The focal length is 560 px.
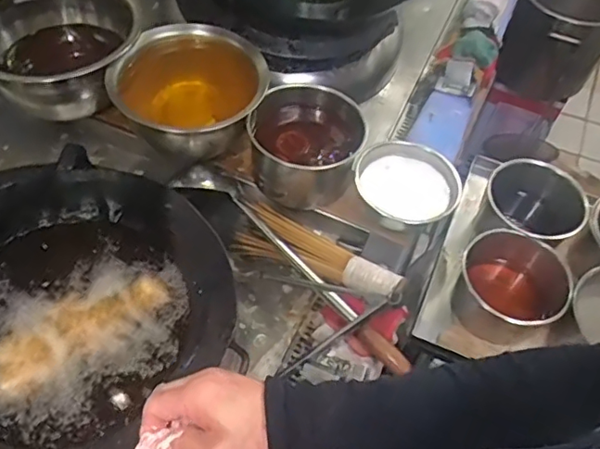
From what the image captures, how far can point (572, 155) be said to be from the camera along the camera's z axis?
193.0 cm

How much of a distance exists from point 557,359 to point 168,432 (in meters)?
0.313

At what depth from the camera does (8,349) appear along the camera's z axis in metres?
0.741

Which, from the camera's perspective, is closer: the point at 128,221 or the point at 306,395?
the point at 306,395

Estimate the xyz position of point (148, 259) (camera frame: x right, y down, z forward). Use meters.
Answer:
(-0.223, 0.051, 0.822)

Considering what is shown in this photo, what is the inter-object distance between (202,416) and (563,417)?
268mm

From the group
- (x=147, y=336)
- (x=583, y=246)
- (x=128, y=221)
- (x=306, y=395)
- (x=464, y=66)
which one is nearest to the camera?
(x=306, y=395)

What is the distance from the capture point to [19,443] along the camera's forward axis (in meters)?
0.676

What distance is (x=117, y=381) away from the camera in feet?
2.380

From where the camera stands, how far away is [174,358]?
74.6cm

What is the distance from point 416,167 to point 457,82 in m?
0.293

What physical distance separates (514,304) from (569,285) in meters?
0.086

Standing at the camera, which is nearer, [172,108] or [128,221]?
[128,221]

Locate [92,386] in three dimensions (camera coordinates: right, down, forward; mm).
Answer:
(-268, 208, 722)

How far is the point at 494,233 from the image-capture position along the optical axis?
0.862 meters

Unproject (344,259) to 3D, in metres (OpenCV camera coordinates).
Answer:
(0.067, 0.053, 0.861)

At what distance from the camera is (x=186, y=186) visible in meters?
0.926

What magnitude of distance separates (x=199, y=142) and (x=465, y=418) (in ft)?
2.076

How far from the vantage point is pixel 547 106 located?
1763mm

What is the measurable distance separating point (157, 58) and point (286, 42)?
25.8 cm

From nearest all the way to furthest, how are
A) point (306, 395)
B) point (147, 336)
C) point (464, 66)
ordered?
1. point (306, 395)
2. point (147, 336)
3. point (464, 66)

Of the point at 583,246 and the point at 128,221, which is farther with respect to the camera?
the point at 583,246

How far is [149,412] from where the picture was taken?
0.445 m
